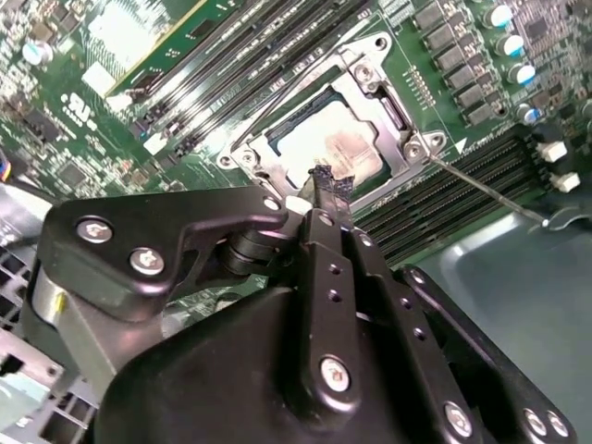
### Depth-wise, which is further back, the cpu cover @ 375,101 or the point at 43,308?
The cpu cover @ 375,101 is farther.

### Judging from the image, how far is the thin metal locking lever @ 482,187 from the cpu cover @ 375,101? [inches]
Approximately 3.0 in.

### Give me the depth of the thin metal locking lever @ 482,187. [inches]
The camera is 7.6 in from the thin metal locking lever @ 482,187.

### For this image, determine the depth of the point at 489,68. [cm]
About 16.8 cm from the camera.

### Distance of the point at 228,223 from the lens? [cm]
Around 9.7 cm.

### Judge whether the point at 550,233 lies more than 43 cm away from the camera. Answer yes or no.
no

